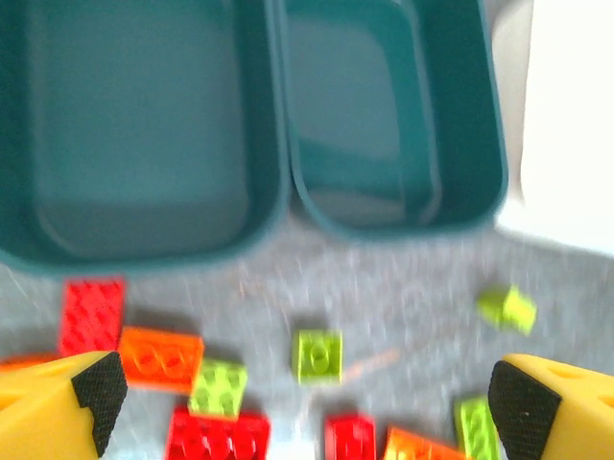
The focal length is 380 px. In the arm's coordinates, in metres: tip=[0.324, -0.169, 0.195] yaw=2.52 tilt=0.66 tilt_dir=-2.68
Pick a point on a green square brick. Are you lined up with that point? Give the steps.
Green square brick: pixel (317, 356)
Spot straight below the gripper: (221, 311)
Gap right in the picture ≈ 0.065 m
Gap up in the picture ≈ -0.032 m
Picture right, in the arm's axes = (cos(yaw), sin(yaw)) = (cos(2.52), sin(2.52)) = (-0.813, 0.582)
Picture up, in the arm's axes = (-sin(yaw), cos(yaw)) = (-0.582, -0.813)
Move = gap right * picture right + gap up * picture up = 0.065 * (-0.813, 0.582) + (-0.032) * (-0.582, -0.813) = (-0.034, 0.064) m
Target = tip + move = (0.324, -0.169) + (-0.034, 0.064) = (0.290, -0.105) m
Distance to move = sqrt((-0.034)^2 + 0.064^2) = 0.072 m
Lined up (within 0.02 m)? 0.072 >= 0.02, so no
